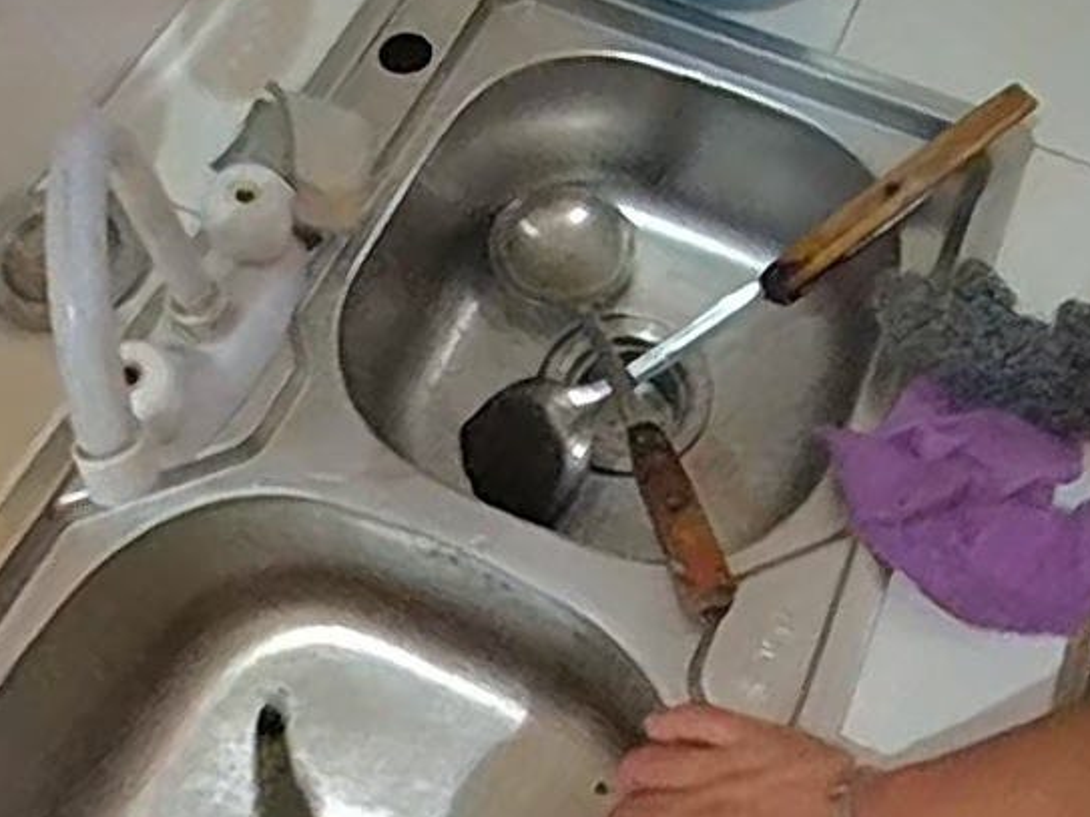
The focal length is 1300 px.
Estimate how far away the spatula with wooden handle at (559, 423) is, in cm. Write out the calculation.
Edges: (507, 515), (1014, 84)
Physical size ≈ 38.4 cm
Apparent size = sqrt((1014 - 507)^2 + (515 - 84)^2) = 665 px
Depth = focal length * physical size / apparent size = 1300 * 38.4 / 665 = 75.1 cm
